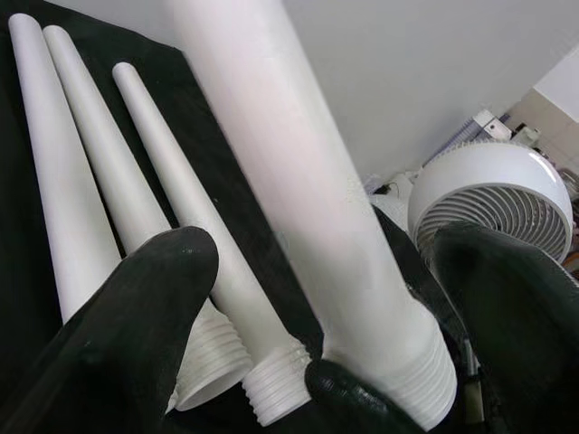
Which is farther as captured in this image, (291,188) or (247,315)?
(247,315)

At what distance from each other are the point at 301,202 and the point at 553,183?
647mm

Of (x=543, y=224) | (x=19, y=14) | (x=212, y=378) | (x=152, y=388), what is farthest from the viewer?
(x=543, y=224)

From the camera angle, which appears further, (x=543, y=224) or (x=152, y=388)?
(x=543, y=224)

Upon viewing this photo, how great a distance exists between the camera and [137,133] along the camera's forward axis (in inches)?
13.98

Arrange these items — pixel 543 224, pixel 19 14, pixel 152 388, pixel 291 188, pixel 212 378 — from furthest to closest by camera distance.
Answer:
pixel 543 224, pixel 19 14, pixel 212 378, pixel 291 188, pixel 152 388

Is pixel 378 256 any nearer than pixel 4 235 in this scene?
Yes

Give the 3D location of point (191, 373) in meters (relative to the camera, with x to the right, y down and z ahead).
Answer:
(-0.054, 0.083, 0.195)

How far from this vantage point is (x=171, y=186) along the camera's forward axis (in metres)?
0.30

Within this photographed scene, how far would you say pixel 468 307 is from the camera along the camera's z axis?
8.3cm

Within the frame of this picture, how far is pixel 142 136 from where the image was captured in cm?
34.4

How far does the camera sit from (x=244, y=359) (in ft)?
0.69

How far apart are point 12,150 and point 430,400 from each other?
292mm

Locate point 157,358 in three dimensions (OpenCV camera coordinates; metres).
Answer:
(-0.024, 0.026, 0.066)

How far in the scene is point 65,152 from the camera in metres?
0.25

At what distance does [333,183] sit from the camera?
4.54 inches

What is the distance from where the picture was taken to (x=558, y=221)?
1.946 ft

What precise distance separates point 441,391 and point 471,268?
0.07 metres

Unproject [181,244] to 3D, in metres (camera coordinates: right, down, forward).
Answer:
(-0.025, 0.006, 0.084)

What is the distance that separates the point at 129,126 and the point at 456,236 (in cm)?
34.7

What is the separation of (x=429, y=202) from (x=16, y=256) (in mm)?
594

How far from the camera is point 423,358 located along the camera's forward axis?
0.13 m
